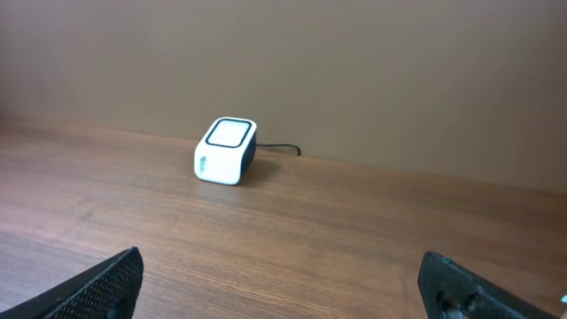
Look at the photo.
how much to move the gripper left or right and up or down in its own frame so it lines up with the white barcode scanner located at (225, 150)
Left by 9.9 cm; down by 12.3 cm.
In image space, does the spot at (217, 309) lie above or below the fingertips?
Below.
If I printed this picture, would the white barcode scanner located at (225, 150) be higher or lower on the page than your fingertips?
Higher.
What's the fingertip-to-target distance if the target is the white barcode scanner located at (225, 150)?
41.8 cm.
